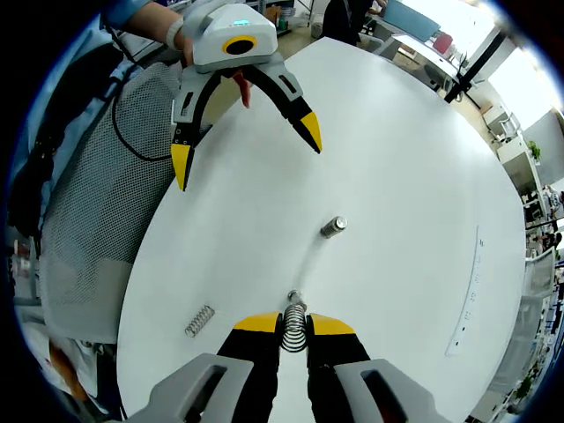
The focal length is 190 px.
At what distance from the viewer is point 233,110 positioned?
0.878 ft

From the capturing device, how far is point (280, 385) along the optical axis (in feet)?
0.612

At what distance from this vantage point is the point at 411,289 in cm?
22.8

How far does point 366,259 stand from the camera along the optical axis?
233 mm

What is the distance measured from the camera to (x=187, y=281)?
0.680ft

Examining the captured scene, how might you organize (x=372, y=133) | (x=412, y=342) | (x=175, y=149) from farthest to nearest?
(x=372, y=133) → (x=412, y=342) → (x=175, y=149)

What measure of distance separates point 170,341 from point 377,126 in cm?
49.2

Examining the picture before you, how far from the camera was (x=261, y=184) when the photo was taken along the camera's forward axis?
242 millimetres

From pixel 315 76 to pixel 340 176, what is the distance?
0.257m

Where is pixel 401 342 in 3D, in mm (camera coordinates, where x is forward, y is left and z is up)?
(210, -173, -183)

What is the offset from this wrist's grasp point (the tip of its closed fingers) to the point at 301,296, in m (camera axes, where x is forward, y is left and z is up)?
(0.088, -0.010, -0.025)

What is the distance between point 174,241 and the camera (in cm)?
21.6

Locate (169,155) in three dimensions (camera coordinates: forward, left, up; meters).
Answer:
(0.243, 0.196, 0.112)

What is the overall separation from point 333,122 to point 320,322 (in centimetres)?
29.9

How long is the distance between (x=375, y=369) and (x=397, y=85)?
0.585 meters

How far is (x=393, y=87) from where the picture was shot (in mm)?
333

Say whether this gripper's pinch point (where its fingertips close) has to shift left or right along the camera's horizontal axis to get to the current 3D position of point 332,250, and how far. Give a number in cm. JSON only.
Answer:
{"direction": "right", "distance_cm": 5.0}

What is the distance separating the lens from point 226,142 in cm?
25.2

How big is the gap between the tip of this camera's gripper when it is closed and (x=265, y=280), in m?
0.098

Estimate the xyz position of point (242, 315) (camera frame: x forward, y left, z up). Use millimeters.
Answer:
(206, 58, -111)

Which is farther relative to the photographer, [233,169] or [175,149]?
[233,169]

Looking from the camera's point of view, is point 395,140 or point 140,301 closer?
point 140,301

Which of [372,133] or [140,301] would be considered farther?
[372,133]

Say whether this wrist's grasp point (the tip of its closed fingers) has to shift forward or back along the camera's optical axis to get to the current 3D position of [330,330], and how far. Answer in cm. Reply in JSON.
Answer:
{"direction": "back", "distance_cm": 4.1}

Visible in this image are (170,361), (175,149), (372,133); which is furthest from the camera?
(372,133)

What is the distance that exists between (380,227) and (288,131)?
0.198m

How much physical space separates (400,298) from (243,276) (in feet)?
0.731
